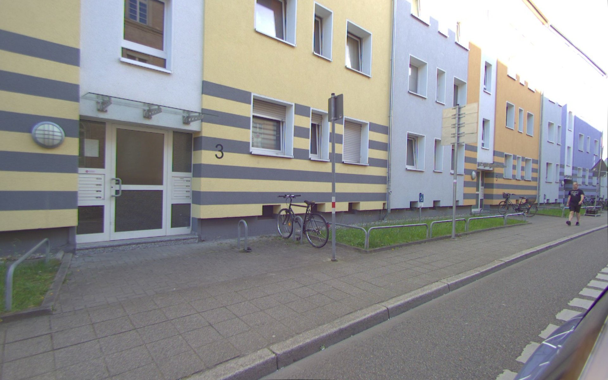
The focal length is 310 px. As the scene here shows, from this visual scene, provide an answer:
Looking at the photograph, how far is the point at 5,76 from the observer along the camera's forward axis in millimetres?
4531

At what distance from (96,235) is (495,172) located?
1783cm

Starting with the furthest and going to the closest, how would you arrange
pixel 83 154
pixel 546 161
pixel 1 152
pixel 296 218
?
pixel 546 161
pixel 296 218
pixel 83 154
pixel 1 152

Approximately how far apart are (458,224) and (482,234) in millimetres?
832

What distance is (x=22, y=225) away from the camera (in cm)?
470

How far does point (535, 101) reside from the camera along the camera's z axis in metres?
19.9

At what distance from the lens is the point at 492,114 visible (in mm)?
16180

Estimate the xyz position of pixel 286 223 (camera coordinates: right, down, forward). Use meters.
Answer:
(-0.34, 0.89, 7.83)

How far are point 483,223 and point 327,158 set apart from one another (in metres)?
6.10

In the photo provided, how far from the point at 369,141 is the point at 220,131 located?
5251 mm

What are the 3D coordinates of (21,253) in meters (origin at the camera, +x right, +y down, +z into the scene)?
(-4.22, 0.98, 4.77)

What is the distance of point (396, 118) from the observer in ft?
36.7

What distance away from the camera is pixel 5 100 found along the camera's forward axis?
4540 millimetres

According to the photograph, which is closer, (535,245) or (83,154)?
(83,154)

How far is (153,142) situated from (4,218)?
12.0 ft

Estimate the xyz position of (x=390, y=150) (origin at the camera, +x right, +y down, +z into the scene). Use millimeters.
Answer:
(3121, -1172, 10769)

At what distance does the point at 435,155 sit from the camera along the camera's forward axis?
533 inches

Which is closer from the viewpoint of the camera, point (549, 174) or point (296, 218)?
point (296, 218)

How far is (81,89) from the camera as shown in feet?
17.0

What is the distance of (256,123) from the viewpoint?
26.0 feet

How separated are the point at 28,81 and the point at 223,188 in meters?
3.57

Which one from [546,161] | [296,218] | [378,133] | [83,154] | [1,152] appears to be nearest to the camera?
[1,152]

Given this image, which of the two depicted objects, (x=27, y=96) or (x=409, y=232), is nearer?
(x=27, y=96)
